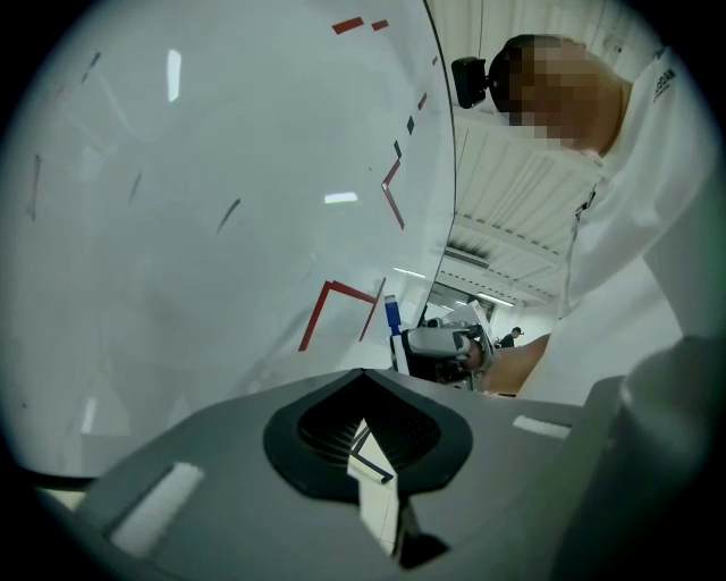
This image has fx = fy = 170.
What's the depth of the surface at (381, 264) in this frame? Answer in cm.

Around 27.4 cm.

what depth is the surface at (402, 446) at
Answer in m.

Somewhere near 0.067 m.

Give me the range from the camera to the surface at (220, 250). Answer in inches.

Estimated at 3.3 in.

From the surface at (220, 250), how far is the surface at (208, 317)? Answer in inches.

Straight line: 1.7 in.

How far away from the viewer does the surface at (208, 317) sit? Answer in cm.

Roughly 8.6 cm.

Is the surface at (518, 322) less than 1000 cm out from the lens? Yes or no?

yes

